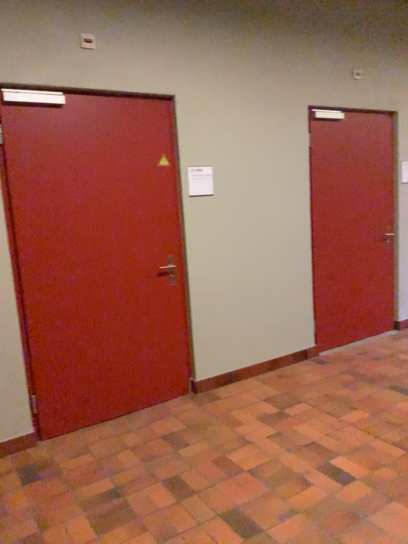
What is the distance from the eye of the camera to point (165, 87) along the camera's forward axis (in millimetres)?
3113

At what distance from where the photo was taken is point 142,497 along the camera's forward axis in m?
2.24

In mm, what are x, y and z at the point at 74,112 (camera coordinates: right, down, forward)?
(-804, -958, 2818)

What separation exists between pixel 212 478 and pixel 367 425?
1.06 m

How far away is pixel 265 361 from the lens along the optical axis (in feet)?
12.6

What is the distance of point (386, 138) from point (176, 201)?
2.47m

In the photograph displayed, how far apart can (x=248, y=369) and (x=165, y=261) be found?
1190 mm

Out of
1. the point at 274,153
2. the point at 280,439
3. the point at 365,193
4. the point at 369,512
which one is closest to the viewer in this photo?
the point at 369,512

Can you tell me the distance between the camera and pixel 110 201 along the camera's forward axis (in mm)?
3004

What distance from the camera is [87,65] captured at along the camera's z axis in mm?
2809

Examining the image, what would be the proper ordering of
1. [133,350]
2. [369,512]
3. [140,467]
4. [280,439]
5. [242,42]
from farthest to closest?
[242,42] > [133,350] > [280,439] > [140,467] > [369,512]

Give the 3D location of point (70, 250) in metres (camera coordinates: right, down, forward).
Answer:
(-0.85, -0.10, 2.89)

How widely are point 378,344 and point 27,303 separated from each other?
3117 millimetres

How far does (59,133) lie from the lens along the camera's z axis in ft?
9.13

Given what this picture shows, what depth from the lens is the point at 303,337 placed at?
13.3 ft

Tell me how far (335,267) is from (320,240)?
0.34 meters

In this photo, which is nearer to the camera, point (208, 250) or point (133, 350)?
point (133, 350)

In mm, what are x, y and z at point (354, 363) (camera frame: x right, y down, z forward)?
(1277, 819, 3797)

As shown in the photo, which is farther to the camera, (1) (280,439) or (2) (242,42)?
(2) (242,42)

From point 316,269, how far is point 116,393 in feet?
6.75

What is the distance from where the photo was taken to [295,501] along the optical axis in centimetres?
214

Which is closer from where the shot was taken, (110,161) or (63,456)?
(63,456)

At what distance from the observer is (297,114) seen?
378cm
